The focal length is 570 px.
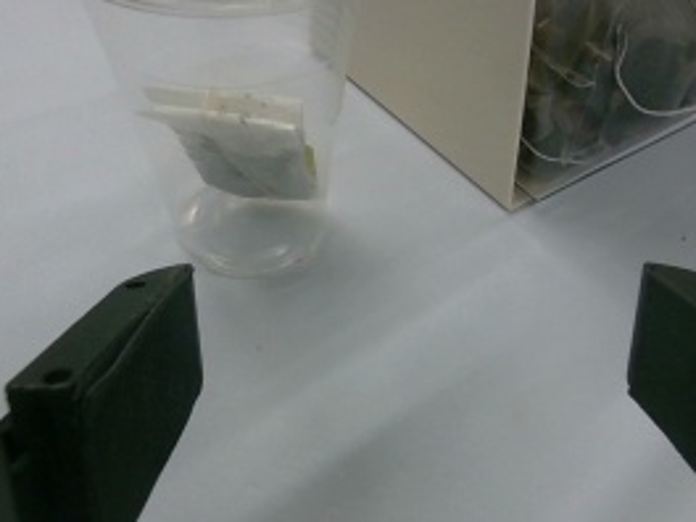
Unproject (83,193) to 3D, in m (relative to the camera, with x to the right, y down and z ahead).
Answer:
(-0.092, -0.023, 0.202)

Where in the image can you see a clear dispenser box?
(589, 56)

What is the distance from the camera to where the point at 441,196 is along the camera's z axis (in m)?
0.212

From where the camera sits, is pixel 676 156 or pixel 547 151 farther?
pixel 676 156

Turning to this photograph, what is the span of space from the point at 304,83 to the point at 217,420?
9.0cm

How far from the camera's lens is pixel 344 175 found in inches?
8.48

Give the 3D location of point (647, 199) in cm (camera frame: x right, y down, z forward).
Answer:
(11.7, -2.4, 21.8)

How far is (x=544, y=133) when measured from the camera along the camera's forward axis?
0.604 feet

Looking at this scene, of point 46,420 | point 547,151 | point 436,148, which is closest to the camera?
point 46,420

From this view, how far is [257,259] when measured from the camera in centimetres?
18.0

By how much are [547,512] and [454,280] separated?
0.243 feet

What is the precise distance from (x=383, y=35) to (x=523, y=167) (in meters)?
0.075

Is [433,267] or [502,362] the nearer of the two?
[502,362]

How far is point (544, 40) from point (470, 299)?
0.083 m

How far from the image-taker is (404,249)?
0.195 m

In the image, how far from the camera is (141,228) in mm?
194

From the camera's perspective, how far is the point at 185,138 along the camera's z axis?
13.9 cm

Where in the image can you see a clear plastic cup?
[233,106]

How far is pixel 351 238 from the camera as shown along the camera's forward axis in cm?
19.6
